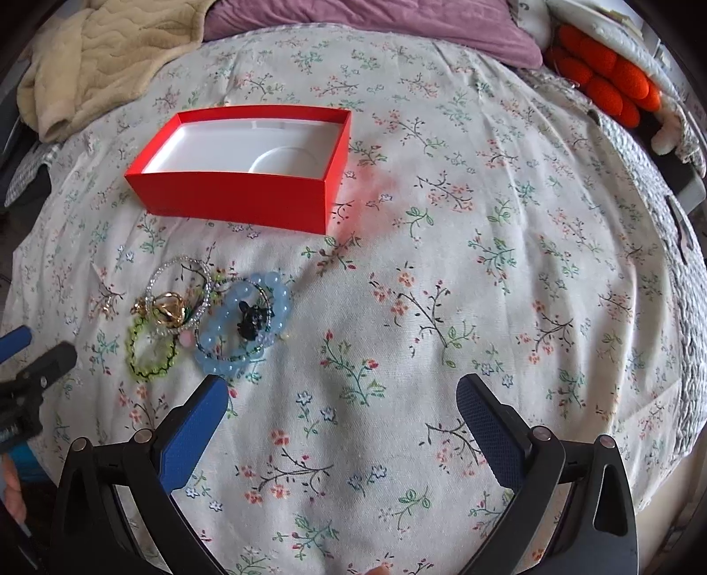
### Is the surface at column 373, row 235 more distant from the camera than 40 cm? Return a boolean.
false

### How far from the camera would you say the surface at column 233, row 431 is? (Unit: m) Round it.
0.15 m

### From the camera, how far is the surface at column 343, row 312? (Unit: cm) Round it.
18 cm

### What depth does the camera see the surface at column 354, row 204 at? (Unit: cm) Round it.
21 cm

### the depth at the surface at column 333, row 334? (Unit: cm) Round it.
17 cm

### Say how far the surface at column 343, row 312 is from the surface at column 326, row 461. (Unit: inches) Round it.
4 in

